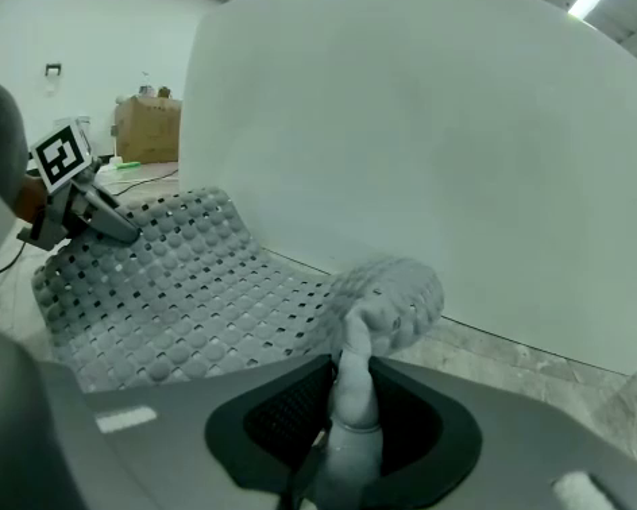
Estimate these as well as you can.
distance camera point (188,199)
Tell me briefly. Around 321 millimeters.
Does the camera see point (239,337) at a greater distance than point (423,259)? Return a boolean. False
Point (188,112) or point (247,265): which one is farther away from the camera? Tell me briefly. Probably point (188,112).
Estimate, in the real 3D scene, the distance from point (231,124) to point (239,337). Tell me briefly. It comes to 394 millimeters.
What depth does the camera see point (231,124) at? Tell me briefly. 365 millimeters, roughly.
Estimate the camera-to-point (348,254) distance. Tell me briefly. 334 millimeters, roughly.
